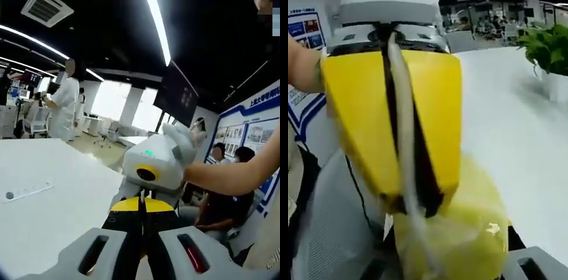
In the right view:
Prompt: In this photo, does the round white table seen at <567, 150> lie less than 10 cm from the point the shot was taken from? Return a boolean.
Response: false

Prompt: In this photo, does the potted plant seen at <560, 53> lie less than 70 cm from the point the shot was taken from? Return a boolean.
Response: true

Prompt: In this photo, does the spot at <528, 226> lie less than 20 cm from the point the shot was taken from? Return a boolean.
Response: false

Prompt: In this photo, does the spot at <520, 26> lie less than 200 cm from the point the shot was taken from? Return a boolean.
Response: false

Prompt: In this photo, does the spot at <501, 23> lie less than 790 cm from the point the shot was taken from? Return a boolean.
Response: true

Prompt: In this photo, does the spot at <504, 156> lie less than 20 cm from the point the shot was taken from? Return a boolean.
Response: false

